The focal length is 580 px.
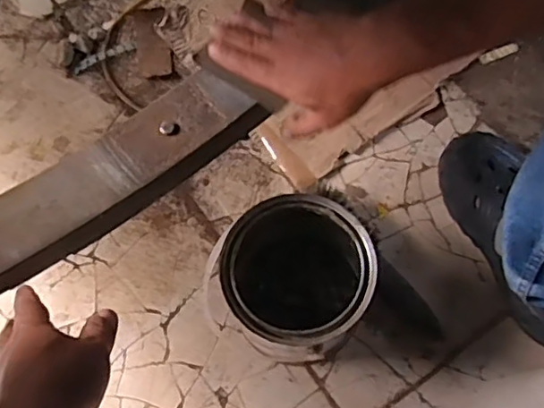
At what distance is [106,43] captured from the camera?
0.84 m

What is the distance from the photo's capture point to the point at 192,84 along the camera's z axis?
1.719ft

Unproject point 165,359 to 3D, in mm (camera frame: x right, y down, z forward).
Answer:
(-125, 184, 685)

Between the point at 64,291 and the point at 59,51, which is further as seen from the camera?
the point at 59,51

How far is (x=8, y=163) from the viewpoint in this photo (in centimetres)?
77.9

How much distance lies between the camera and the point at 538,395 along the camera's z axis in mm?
645

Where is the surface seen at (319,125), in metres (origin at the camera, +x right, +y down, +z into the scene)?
(0.041, -0.068, 0.502)

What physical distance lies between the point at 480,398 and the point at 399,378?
0.09 m

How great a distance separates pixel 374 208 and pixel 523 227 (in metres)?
0.21

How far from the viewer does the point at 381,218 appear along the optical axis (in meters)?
0.74

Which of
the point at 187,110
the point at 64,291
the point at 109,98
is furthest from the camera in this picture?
the point at 109,98

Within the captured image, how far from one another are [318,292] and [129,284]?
0.23 meters

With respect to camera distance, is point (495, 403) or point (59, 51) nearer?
point (495, 403)

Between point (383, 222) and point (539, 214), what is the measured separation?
0.674 feet

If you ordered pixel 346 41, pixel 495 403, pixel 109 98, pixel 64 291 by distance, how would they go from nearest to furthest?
pixel 346 41 < pixel 495 403 < pixel 64 291 < pixel 109 98

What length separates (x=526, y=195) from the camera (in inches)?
22.32

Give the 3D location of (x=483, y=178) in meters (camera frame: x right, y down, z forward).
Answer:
(0.252, -0.030, 0.689)

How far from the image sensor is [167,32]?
32.59 inches

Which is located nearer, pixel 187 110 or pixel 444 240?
pixel 187 110

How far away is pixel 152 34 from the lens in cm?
83.5

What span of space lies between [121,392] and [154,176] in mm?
314

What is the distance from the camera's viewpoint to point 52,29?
0.86 metres

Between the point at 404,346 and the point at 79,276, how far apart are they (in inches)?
15.94
